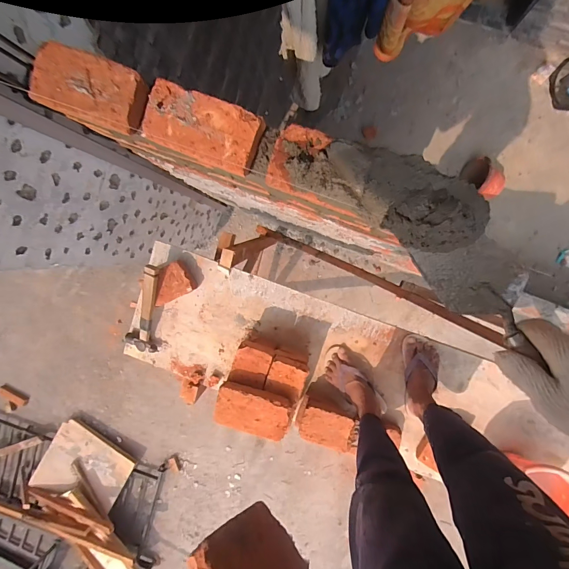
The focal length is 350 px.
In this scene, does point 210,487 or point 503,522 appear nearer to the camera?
point 503,522

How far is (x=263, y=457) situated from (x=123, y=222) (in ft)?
6.309

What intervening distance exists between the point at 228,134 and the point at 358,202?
24.5cm

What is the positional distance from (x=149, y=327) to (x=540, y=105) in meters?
2.403

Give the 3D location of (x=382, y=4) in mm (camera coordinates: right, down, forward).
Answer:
(229, -652, 805)

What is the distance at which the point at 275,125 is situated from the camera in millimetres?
2176

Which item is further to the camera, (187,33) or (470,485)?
(187,33)

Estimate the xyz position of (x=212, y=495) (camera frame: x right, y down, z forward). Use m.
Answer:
(-0.512, 1.492, 2.448)

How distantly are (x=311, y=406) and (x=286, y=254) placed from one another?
137.5 centimetres

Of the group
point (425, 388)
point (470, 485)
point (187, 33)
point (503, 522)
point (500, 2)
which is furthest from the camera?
point (500, 2)

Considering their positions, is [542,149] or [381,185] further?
[542,149]

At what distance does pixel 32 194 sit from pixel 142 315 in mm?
430

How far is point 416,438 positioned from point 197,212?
1523 mm

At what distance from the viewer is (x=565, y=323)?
185.9 centimetres

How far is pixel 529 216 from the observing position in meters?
2.054

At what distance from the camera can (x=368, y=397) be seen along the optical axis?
101.6 centimetres

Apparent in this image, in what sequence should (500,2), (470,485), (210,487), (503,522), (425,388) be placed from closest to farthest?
1. (503,522)
2. (470,485)
3. (425,388)
4. (500,2)
5. (210,487)

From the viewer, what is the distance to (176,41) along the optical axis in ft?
3.771

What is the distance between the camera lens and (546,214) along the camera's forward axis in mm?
2041

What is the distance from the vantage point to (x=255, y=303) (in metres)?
1.096

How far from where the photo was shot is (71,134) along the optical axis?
2.972 feet

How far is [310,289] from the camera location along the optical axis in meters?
2.292

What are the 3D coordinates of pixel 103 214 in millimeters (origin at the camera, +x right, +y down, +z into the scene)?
(-608, -235, 1163)
